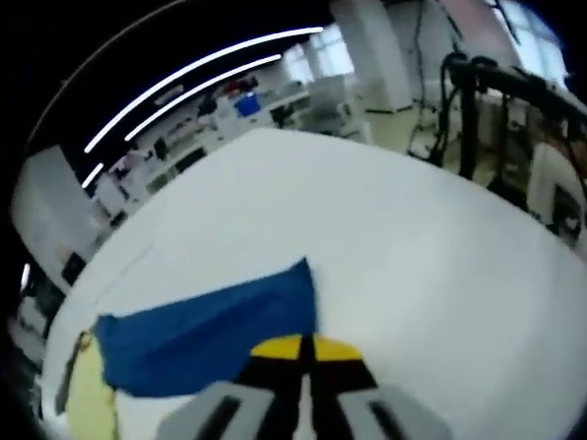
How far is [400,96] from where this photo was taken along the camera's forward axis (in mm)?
3041

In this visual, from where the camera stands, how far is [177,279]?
0.240 metres

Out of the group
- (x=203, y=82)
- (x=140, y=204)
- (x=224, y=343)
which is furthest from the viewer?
(x=203, y=82)

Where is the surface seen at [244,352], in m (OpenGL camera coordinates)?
(-0.038, -0.098, -0.129)

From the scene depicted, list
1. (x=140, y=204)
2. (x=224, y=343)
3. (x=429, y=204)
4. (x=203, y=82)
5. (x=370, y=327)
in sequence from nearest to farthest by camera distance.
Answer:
(x=370, y=327), (x=224, y=343), (x=429, y=204), (x=140, y=204), (x=203, y=82)

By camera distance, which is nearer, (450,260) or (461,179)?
(450,260)

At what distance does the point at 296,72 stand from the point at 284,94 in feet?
5.564

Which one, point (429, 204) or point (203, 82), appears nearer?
point (429, 204)

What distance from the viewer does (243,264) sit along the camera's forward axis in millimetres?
212

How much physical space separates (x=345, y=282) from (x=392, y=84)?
13.502ft

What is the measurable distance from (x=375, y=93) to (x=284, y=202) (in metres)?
3.647

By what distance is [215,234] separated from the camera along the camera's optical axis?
0.938 feet

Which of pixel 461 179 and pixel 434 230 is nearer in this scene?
pixel 434 230

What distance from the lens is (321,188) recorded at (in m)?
0.270

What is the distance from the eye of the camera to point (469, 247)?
123mm

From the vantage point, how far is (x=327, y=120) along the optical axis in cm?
210.1

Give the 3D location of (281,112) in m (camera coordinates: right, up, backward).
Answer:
(-0.196, 1.606, -2.787)

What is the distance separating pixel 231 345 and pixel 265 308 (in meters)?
0.043

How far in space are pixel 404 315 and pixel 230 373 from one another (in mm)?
132

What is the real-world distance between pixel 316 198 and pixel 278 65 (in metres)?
7.037

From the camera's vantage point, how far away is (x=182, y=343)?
0.150 metres

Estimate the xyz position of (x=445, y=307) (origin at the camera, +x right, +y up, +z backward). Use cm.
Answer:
(10.1, -5.6, -10.1)

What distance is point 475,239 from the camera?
12.5cm
